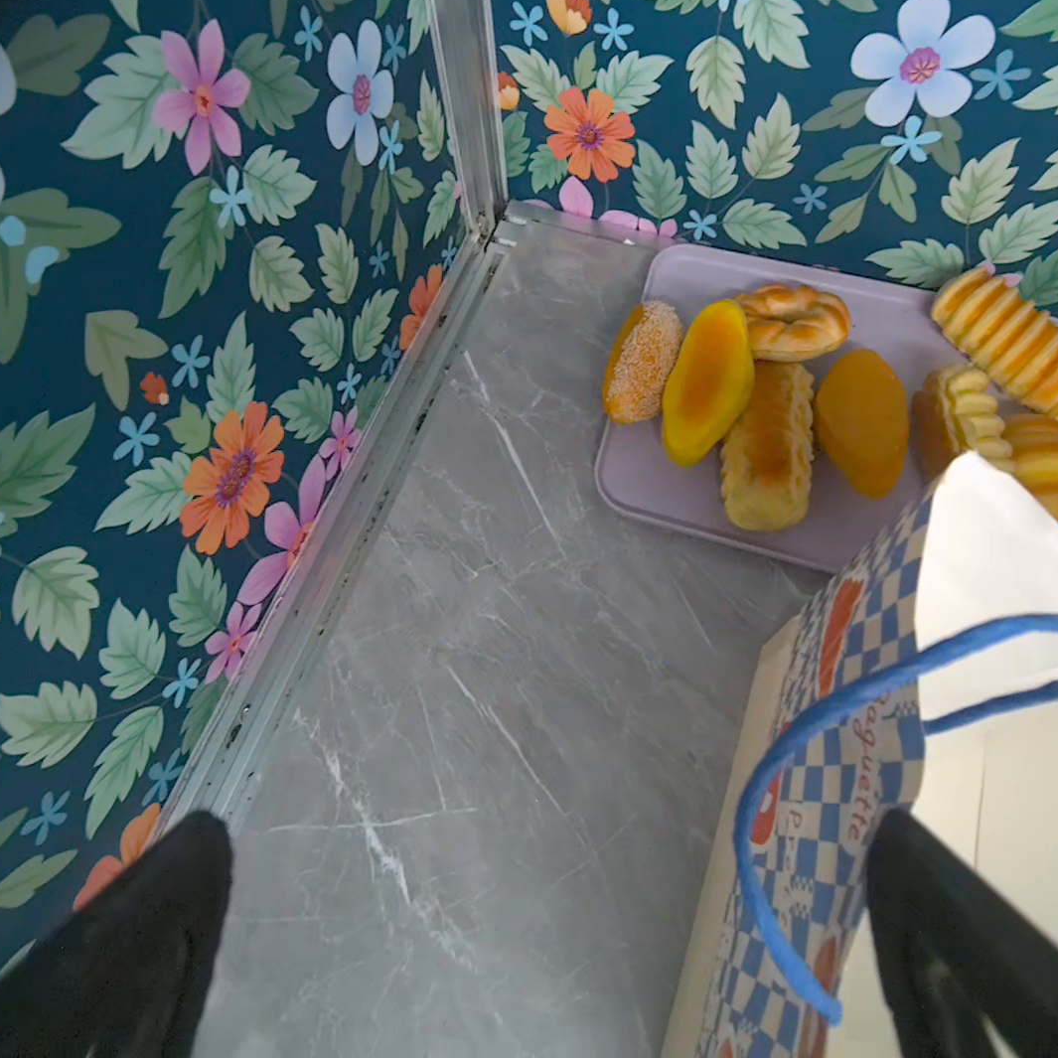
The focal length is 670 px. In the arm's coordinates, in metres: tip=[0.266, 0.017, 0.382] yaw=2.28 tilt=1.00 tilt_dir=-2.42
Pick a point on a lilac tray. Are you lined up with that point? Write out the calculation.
Lilac tray: pixel (660, 493)
Going straight down, the gripper lands at: (561, 880)
Gap right in the image ≈ 0.082 m
Gap up in the image ≈ 0.249 m
Image right, in the arm's axes = (cos(yaw), sin(yaw)) = (cos(2.28), sin(2.28)) = (-0.651, 0.759)
Image up, in the arm's axes = (-sin(yaw), cos(yaw)) = (-0.759, -0.651)
Move = gap right * image right + gap up * image up = 0.082 * (-0.651, 0.759) + 0.249 * (-0.759, -0.651) = (-0.242, -0.100) m
Goal = tip + move = (0.266, 0.017) + (-0.242, -0.100) = (0.024, -0.083) m
Length of the move = sqrt((-0.242)^2 + (-0.100)^2) = 0.262 m
Lined up (within 0.02 m)? 0.262 >= 0.02, so no
